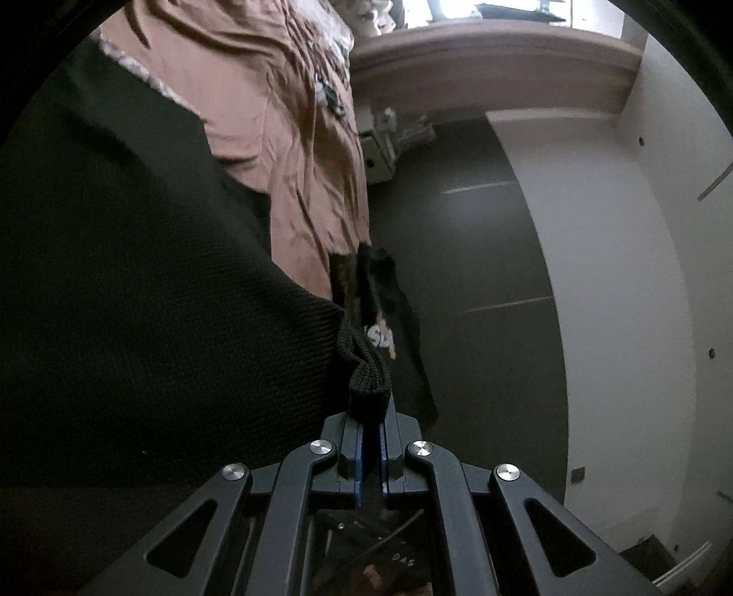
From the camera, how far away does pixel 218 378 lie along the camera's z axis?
109mm

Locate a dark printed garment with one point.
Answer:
(390, 321)

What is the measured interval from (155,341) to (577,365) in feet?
5.36

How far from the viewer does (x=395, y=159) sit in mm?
1501

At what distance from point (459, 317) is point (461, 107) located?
1.31 m

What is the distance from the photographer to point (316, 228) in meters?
0.42

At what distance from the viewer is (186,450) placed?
9.6 cm

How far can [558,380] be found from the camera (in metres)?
1.20

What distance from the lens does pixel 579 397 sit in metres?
1.16

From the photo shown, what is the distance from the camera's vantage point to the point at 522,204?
132.3cm

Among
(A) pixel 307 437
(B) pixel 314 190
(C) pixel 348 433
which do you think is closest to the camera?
(C) pixel 348 433

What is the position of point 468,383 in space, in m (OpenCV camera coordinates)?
(0.513, 0.335, 1.347)

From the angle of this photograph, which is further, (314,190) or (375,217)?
(375,217)

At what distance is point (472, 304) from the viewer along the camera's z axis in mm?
1373

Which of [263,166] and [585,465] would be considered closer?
[263,166]

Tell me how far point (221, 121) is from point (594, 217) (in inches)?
71.17

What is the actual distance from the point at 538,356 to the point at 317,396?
1450mm

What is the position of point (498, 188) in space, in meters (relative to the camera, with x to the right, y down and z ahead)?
(0.747, -0.744, 1.374)
